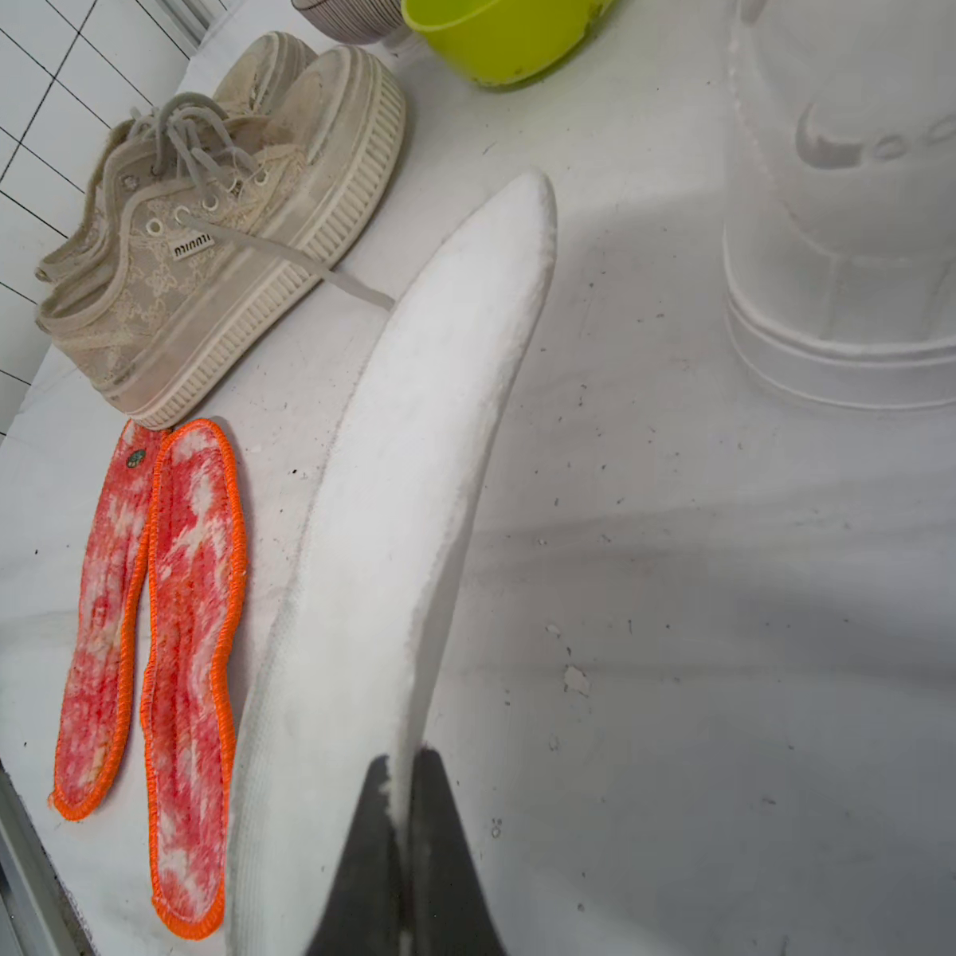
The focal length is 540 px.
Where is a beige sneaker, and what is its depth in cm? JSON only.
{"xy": [255, 213], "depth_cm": 29.2}
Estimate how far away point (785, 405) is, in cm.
15.5
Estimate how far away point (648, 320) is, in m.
0.189
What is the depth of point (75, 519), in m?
0.419
